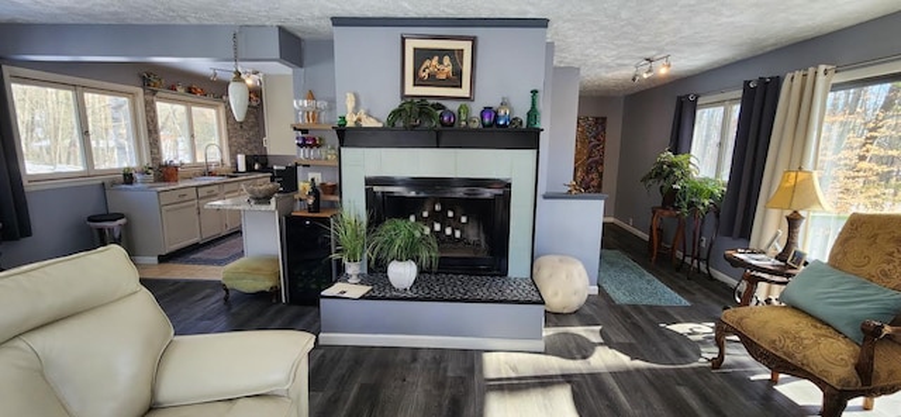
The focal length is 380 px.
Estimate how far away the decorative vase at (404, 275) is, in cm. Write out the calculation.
Edges: (386, 273), (418, 273)
Real size ≈ 23.0 cm
Size in pixels = 418 − 386 = 32 px
Depth = focal length × real size ÷ size in pixels = 380 × 23.0 ÷ 32 = 273.1 cm
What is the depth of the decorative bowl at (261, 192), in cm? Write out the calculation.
Edges: (243, 191), (279, 188)
Real size ≈ 31.1 cm
Size in pixels = √((279 − 243)² + (191 − 188)²) = 36 px
Depth = focal length × real size ÷ size in pixels = 380 × 31.1 ÷ 36 = 328.3 cm
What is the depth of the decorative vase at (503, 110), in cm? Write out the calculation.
Edges: (504, 97), (503, 127)
Real size ≈ 23.5 cm
Size in pixels = √((504 − 503)² + (127 − 97)²) = 30 px
Depth = focal length × real size ÷ size in pixels = 380 × 23.5 ÷ 30 = 297.7 cm
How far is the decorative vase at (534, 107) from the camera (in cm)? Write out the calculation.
Edges: (533, 89), (533, 128)
Real size ≈ 30.3 cm
Size in pixels = 128 − 89 = 39 px
Depth = focal length × real size ÷ size in pixels = 380 × 30.3 ÷ 39 = 295.2 cm
